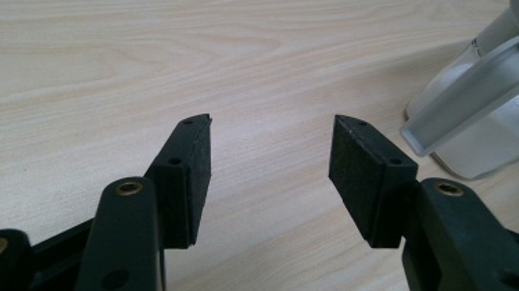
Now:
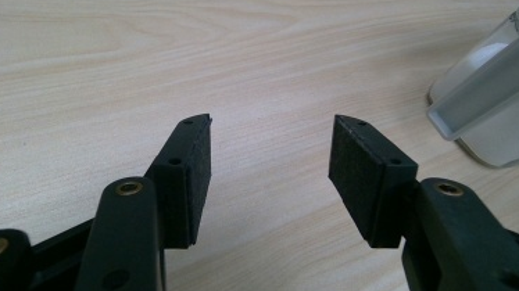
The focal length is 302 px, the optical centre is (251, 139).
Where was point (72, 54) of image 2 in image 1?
[69, 83]
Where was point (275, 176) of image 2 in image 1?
[260, 194]
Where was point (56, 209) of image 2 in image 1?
[54, 231]
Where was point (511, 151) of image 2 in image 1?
[480, 164]
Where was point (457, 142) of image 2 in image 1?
[431, 156]
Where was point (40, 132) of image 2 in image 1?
[39, 158]
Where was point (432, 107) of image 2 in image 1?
[406, 124]
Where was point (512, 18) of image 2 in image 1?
[474, 44]
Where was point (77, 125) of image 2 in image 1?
[73, 150]
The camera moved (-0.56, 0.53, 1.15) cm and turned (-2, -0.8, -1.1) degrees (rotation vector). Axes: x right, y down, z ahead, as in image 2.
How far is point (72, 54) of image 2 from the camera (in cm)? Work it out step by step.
Match in image 1: (69, 83)
Lens distortion: small
Without the rotation = (69, 83) rotated by (2, 0.8, 1.1) degrees = (75, 69)
Disparity in y = 69 − 54 = 15 px
Pixels from centre = 69 − 139 = -70 px
Depth = (focal length × move down − pixels from centre × move ahead) ÷ disparity = (302 × 0.53 − (-70) × 1.15) ÷ 15 = (160.06 − (-80.5)) ÷ 15 = 240.56 ÷ 15 = 16.0 cm
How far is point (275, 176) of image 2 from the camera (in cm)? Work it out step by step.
Match in image 1: (260, 194)
Lens distortion: small
Without the rotation = (260, 194) rotated by (2, 0.8, 1.1) degrees = (263, 183)
Disparity in x = 263 − 275 = -12 px
Pixels from centre = 263 − 251 = 12 px
Depth = (focal length × move right − pixels from centre × move ahead) ÷ disparity = (302 × (-0.56) − 12 × 1.15) ÷ (-12) = (-169.12 − 13.8) ÷ (-12) = -182.92 ÷ (-12) = 15.2 cm
